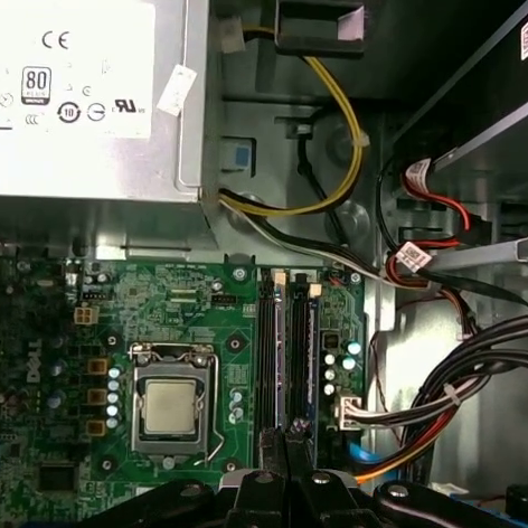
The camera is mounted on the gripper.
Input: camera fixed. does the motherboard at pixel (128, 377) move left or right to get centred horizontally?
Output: right
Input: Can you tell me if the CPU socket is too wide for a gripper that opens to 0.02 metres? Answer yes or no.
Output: Yes
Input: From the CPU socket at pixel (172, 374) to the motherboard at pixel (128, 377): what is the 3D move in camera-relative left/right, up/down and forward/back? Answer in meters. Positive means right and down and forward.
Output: -0.028, +0.003, +0.003
